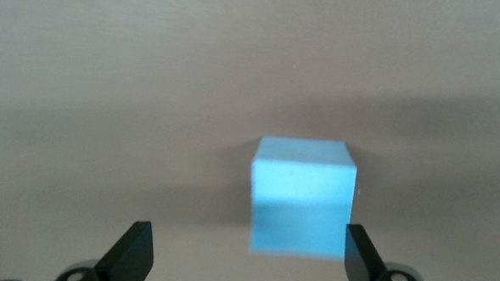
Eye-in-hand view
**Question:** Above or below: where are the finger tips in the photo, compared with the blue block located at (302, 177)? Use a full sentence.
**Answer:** The finger tips appear below the blue block located at (302, 177) in the photo.

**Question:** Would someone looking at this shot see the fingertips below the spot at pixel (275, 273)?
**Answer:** No.

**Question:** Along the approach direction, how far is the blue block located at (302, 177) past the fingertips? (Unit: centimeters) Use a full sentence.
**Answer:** The approach depth from the fingertips to the blue block located at (302, 177) is about 3.1 centimeters.

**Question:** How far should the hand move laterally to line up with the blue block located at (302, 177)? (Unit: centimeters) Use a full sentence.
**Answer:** The off-center distance of the blue block located at (302, 177) from the gripper centerline is 2.8 centimeters to the right.

